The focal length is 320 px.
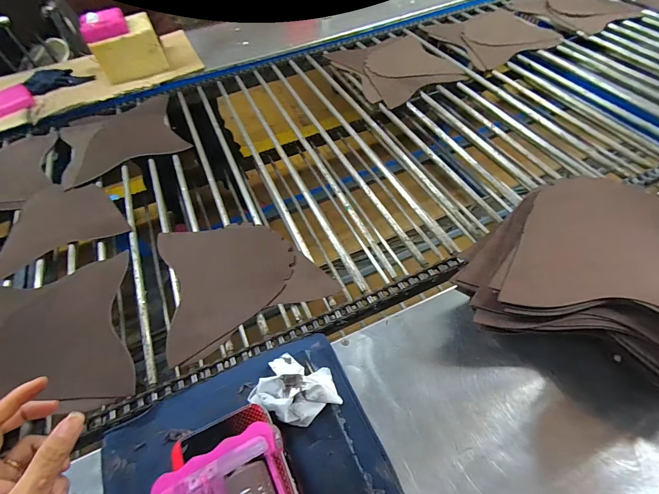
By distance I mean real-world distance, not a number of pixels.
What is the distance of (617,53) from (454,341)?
1.017 meters

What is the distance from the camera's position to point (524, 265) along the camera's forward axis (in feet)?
1.350

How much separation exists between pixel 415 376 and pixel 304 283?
0.711ft

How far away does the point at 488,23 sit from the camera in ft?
3.396

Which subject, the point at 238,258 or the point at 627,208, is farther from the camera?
the point at 238,258

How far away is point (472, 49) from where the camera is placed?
0.970m

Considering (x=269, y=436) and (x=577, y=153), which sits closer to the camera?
(x=269, y=436)

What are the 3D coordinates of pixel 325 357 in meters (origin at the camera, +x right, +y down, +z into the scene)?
(-0.007, 0.154, 0.449)

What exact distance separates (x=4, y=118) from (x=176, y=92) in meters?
0.431

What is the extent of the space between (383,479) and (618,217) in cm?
43.9

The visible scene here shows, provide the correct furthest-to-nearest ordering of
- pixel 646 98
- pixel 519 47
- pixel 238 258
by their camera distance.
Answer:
pixel 519 47
pixel 646 98
pixel 238 258

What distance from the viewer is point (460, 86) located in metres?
0.874

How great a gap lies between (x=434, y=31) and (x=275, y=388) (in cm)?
113.3

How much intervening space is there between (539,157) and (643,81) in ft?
1.411

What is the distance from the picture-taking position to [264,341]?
487mm

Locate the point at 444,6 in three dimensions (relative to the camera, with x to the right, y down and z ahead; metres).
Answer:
(0.393, -0.830, 1.158)

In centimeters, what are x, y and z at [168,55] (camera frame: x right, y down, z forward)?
(-49.4, -58.4, 98.2)

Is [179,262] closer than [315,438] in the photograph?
No

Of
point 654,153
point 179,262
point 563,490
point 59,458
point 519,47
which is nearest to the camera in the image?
point 59,458

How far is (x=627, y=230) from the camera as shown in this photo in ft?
1.409

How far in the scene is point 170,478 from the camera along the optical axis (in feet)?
0.863

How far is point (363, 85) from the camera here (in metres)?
0.872

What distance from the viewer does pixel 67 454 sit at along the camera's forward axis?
0.770 feet
